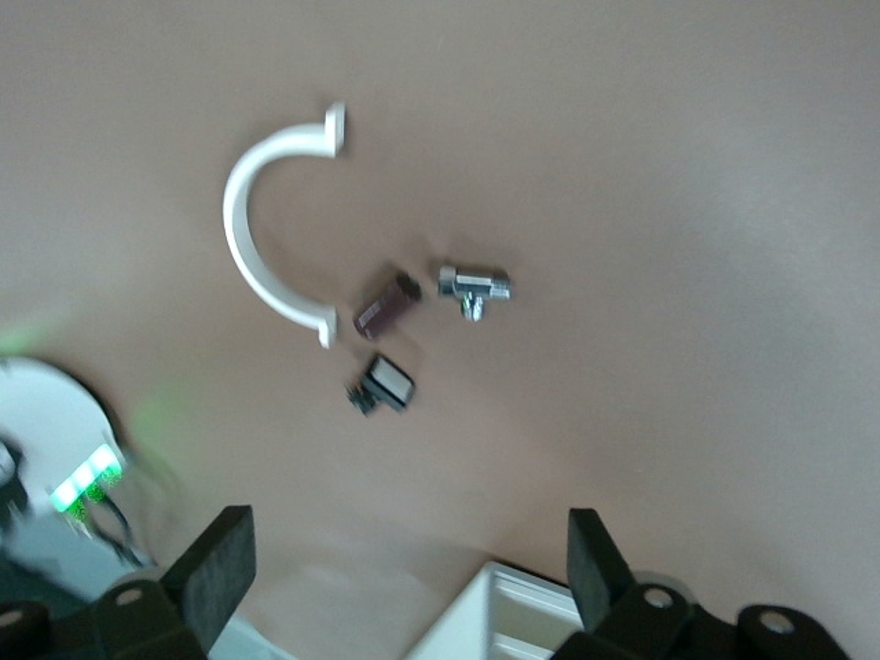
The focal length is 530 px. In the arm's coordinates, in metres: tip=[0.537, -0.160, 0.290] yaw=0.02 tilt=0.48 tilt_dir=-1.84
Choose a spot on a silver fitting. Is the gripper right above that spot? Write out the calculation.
Silver fitting: pixel (472, 285)
Going straight down, the gripper lands at: (484, 218)
Offset right in the image ≈ -0.008 m
Offset up in the image ≈ -0.051 m
Image right, in the arm's axes = (cos(yaw), sin(yaw)) = (cos(0.02), sin(0.02)) = (1.000, 0.020)
Image up, in the arm's axes = (-sin(yaw), cos(yaw)) = (-0.020, 1.000)
Move = offset right * image right + offset up * image up = -0.008 * (1.000, 0.020) + (-0.051) * (-0.020, 1.000) = (-0.007, -0.051) m
Target = tip + move = (0.537, -0.160) + (-0.007, -0.051) = (0.530, -0.211) m
Length of the move = sqrt((-0.007)^2 + (-0.051)^2) = 0.051 m
Lined up (within 0.02 m)? 0.051 >= 0.02, so no
